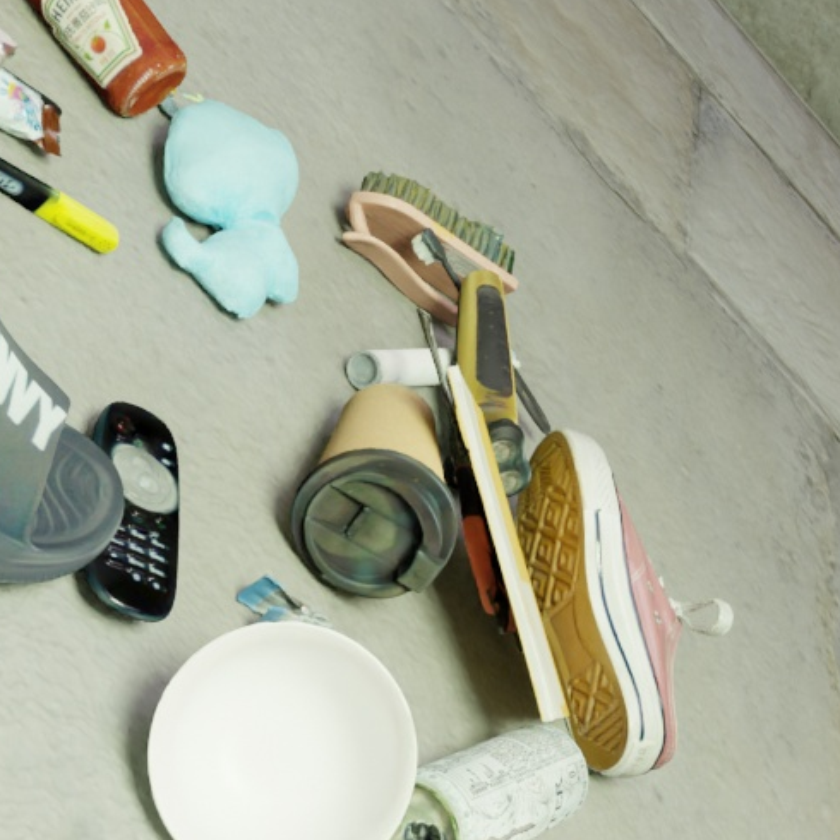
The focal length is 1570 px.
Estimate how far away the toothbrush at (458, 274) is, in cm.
114.7
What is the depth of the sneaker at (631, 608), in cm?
103.0
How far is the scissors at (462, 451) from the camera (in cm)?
96.9
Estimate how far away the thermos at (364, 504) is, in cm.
91.3
